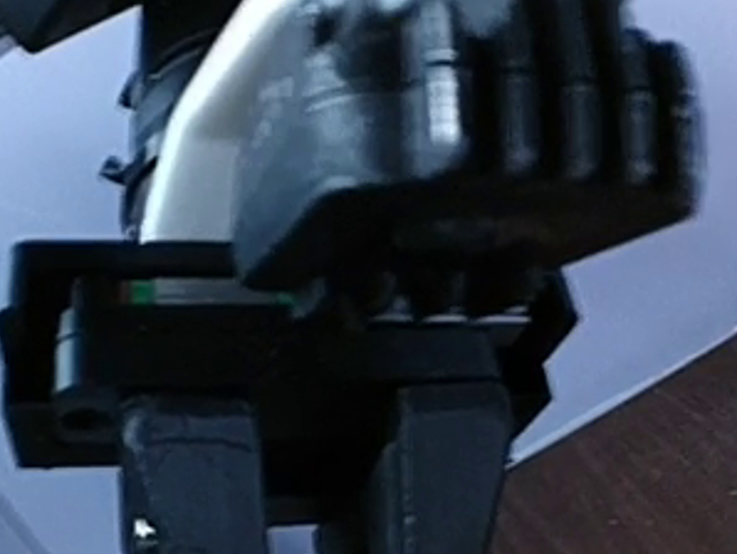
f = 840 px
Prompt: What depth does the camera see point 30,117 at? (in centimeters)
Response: Close to 54.3 cm.

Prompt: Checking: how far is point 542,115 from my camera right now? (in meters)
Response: The depth is 0.060 m.

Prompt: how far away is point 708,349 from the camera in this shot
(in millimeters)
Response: I'd say 666 mm.

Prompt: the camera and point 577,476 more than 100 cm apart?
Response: no

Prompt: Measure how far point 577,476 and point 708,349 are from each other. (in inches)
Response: Around 6.7 in.

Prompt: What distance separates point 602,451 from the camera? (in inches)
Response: Depth: 24.2 in.

